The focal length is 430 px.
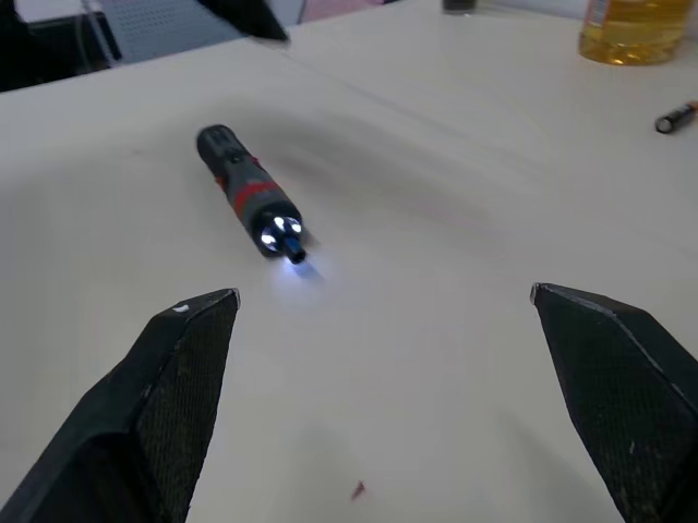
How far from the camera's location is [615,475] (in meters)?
0.07

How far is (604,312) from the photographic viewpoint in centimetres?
7.6

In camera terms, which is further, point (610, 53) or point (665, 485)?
point (610, 53)

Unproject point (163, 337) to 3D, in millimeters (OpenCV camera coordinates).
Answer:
(-30, 12, 70)

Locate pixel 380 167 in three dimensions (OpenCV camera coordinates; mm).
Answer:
(29, -75, 337)

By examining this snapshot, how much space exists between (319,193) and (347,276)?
3.58 inches

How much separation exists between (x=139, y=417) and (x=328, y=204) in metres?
0.26

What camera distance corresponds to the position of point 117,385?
61mm

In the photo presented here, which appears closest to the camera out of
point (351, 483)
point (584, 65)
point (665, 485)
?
point (665, 485)

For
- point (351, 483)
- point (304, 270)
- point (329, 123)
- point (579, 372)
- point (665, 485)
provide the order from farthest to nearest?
point (329, 123) > point (304, 270) > point (351, 483) > point (579, 372) > point (665, 485)

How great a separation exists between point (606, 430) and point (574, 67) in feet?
1.70

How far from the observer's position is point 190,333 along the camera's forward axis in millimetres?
73

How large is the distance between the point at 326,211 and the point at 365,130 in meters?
0.13

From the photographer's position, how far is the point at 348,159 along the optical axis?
0.35m

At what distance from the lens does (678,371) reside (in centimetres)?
6.2

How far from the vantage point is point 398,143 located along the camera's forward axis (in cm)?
36.6

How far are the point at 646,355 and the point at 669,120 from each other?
1.219ft

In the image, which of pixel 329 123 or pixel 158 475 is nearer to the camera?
pixel 158 475

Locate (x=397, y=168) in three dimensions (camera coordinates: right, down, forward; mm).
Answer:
(42, -74, 334)

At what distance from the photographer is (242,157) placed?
1.001ft

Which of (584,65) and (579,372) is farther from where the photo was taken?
(584,65)

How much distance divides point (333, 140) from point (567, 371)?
0.32 m

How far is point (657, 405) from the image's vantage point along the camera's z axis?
6.3 centimetres
